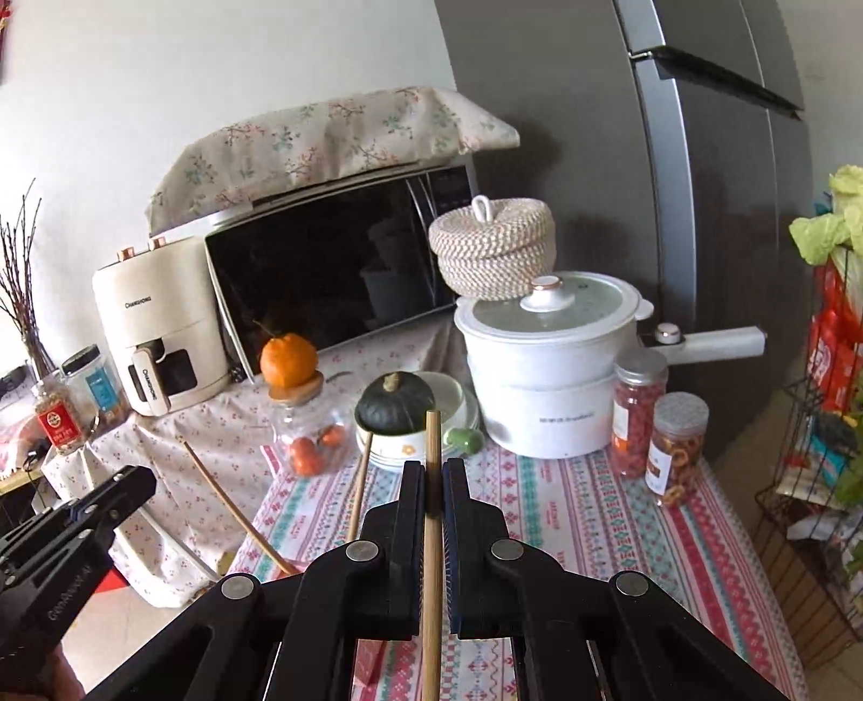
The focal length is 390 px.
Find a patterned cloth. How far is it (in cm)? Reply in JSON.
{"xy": [600, 527], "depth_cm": 37.1}
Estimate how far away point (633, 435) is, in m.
0.39
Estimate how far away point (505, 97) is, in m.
0.71
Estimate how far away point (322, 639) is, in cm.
5.1
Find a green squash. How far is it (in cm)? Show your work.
Location: (394, 405)
Edges: (357, 403), (434, 403)
Apparent span = 434 − 357 = 77 px
Real span ≈ 10.4 cm
Depth = focal length × real span / apparent span = 390 × 10.4 / 77 = 52.7 cm
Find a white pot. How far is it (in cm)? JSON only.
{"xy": [540, 351], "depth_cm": 39.8}
